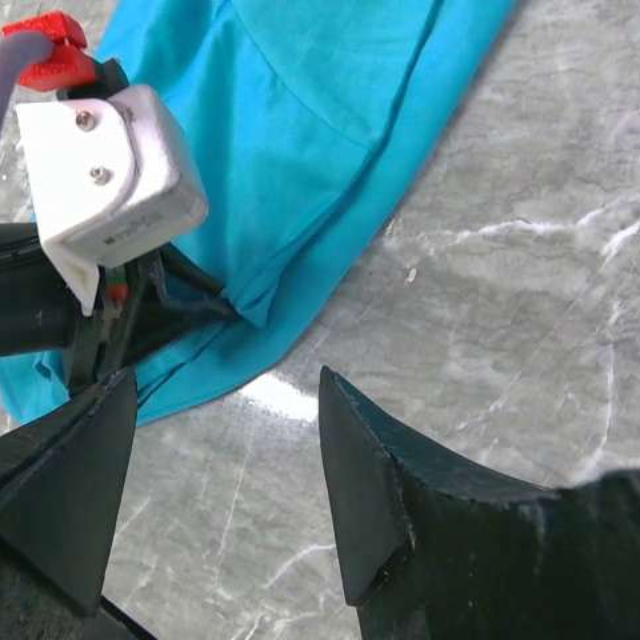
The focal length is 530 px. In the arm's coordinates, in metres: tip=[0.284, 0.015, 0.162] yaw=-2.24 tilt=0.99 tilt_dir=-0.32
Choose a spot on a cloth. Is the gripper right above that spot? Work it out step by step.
Cloth: at (311, 106)
Spot straight below the gripper: (366, 358)
Offset right in the picture: about -0.022 m
Offset up in the picture: about 0.134 m
Picture right, in the arm's axes = (cos(yaw), sin(yaw)) = (cos(-2.24), sin(-2.24)) = (-0.620, -0.784)
Picture up, in the arm's axes = (-sin(yaw), cos(yaw)) = (0.784, -0.620)
Move = offset right * picture right + offset up * picture up = -0.022 * (-0.620, -0.784) + 0.134 * (0.784, -0.620) = (0.119, -0.066) m
Goal = tip + move = (0.284, 0.015) + (0.119, -0.066) = (0.403, -0.051) m
Distance to move = sqrt(0.119^2 + (-0.066)^2) = 0.136 m
Lined up (within 0.02 m)? 0.136 >= 0.02, so no
